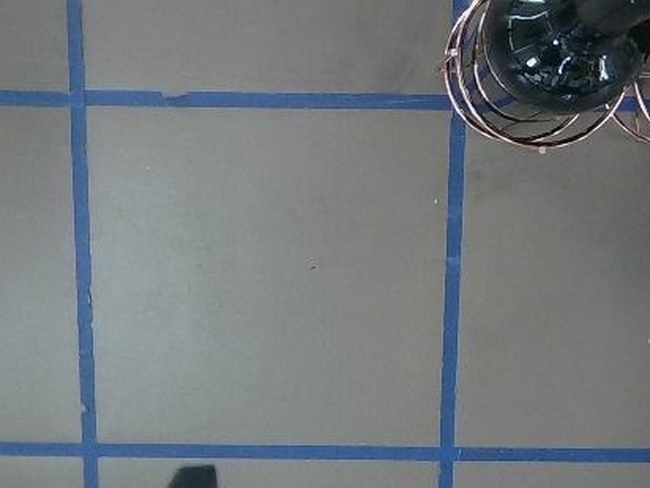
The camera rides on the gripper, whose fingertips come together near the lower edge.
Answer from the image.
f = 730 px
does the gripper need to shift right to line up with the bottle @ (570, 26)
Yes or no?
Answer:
Yes
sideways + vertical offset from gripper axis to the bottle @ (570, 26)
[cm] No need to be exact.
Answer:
Right 6 centimeters, up 12 centimeters
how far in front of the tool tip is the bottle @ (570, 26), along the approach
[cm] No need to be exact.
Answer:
13 centimeters
